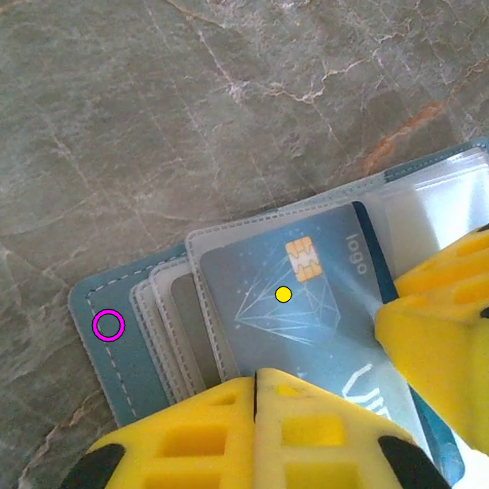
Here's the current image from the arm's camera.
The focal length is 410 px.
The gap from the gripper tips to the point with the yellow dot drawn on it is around 25 mm.
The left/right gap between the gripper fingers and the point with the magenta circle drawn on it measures 35 mm left.
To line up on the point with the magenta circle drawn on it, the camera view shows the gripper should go up.
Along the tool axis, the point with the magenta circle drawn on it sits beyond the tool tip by 5 mm.
